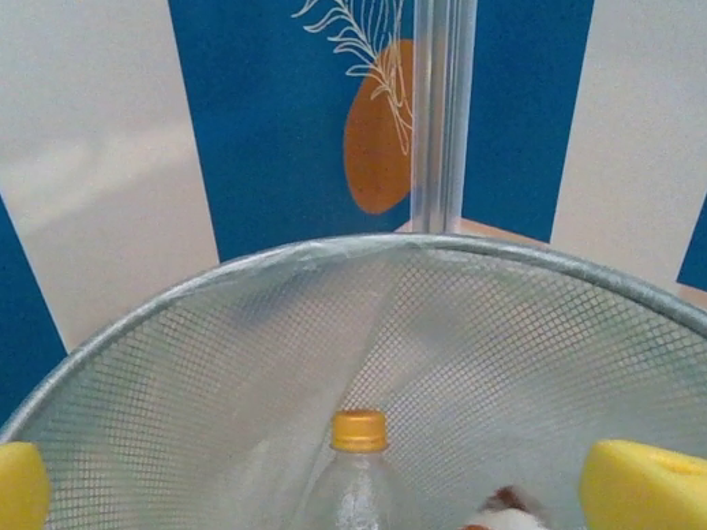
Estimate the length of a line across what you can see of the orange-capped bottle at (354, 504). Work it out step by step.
True size ≈ 5.5 cm
Edge pixels: (306, 504), (401, 504)
Size in the image = 401 - 306 = 95 px
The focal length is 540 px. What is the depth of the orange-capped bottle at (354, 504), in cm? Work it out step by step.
Distance from the camera = focal length * true size / size in the image = 540 * 5.5 / 95 = 31.3 cm
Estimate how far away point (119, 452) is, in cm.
21.1
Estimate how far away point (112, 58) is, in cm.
29.7
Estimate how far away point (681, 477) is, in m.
0.074
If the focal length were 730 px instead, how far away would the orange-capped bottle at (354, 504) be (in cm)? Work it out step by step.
Distance from the camera = focal length * true size / size in the image = 730 * 5.5 / 95 = 42.3 cm
